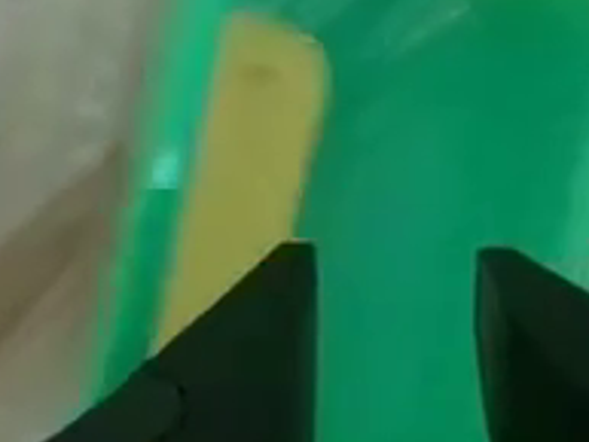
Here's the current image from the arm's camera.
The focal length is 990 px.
> Measure the green bin near (547,77) to the spot at (419,123), straight line. Roughly is fine.
29 mm
> Could you estimate how far the green bin near (547,77) is from the camera? Roughly is fine.
185 mm
> Identify the one closer to the camera: the spot at (419,123) or the spot at (218,233).
the spot at (218,233)
